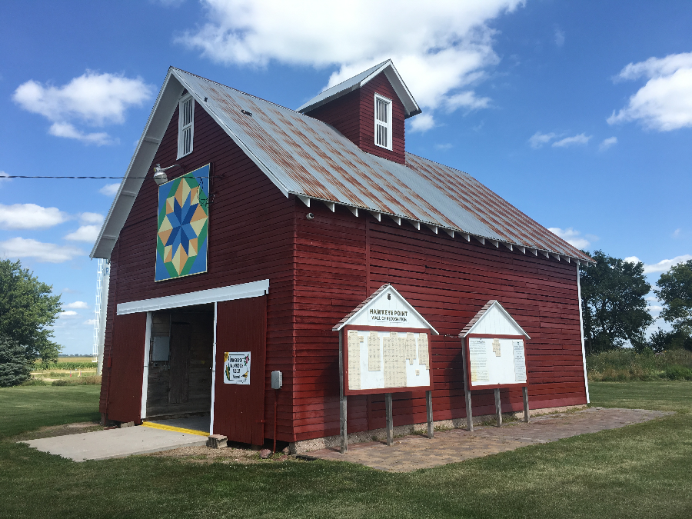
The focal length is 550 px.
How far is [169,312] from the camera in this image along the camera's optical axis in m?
16.0

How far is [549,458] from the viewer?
9.79 metres

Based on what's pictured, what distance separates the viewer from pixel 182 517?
660 cm

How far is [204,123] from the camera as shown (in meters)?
14.3

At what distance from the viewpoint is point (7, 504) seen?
24.3ft

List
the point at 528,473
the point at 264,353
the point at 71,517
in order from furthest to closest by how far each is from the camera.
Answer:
the point at 264,353, the point at 528,473, the point at 71,517

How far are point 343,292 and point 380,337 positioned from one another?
1288mm

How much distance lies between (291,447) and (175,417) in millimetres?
6770

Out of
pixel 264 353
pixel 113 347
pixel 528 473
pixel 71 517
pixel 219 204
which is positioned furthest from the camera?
pixel 113 347

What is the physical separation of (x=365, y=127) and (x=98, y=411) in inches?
566

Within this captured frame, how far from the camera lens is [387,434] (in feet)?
37.4

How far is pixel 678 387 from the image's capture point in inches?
1102

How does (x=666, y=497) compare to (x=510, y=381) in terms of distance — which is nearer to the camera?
(x=666, y=497)

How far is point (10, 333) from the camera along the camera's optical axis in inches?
2493

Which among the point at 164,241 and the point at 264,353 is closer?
the point at 264,353

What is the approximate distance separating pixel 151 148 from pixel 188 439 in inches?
350

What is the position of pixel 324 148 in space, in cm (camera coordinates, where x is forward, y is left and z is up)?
(1551, 60, 313)

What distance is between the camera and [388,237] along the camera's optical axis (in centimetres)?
1314

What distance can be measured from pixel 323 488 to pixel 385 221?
270 inches

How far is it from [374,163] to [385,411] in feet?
25.8

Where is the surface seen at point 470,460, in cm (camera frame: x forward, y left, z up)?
(959, -217, -352)

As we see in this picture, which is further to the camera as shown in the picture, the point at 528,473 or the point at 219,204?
the point at 219,204

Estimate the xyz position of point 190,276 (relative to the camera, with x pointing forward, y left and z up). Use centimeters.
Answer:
(1411, 401, -44)
